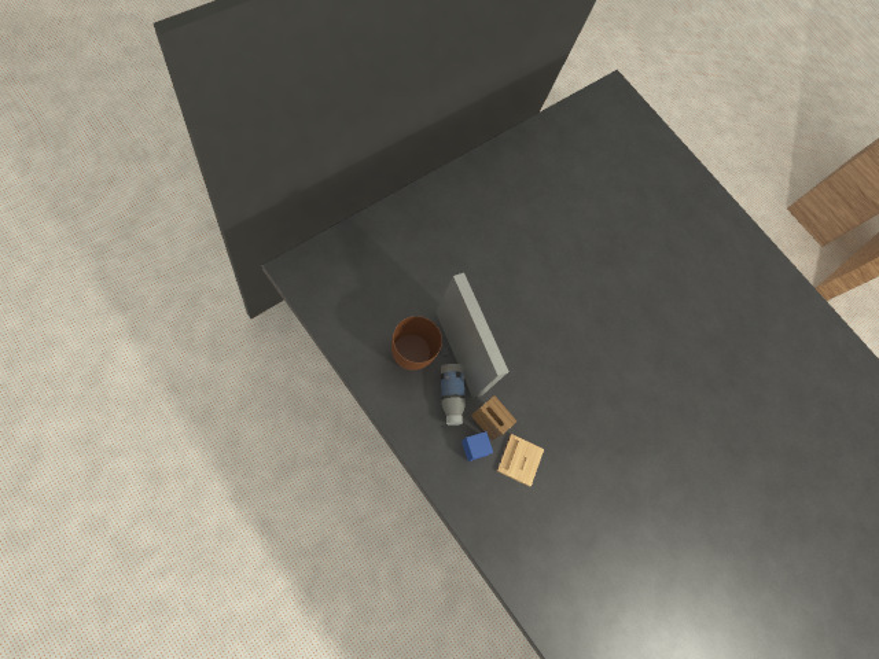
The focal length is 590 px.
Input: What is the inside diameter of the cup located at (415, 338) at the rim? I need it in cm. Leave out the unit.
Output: 8.7
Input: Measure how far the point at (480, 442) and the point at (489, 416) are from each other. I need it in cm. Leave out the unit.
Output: 5.3
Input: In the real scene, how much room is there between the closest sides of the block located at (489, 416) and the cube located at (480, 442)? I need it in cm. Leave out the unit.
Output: 1.0
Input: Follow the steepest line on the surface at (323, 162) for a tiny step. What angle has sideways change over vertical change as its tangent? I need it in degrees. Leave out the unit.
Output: 0
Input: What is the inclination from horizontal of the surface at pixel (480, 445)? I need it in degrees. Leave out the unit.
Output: 0
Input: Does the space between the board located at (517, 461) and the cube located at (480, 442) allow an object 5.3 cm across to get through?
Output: no
